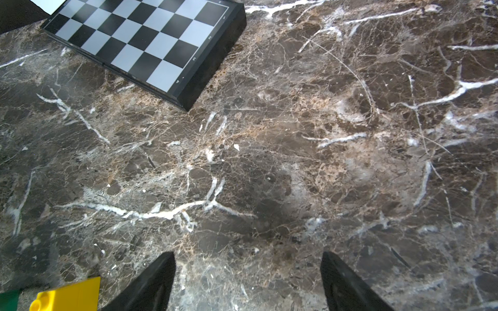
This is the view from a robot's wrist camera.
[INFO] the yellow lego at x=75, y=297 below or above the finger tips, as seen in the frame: below
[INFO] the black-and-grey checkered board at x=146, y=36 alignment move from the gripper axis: left 12.9 centimeters, up 11.9 centimeters
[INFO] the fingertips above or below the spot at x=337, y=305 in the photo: above
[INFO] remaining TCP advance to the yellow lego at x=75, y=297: 2.0 centimeters
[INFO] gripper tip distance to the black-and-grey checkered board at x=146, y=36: 26.6 centimeters
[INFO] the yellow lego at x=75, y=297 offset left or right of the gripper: left 14.6 centimeters
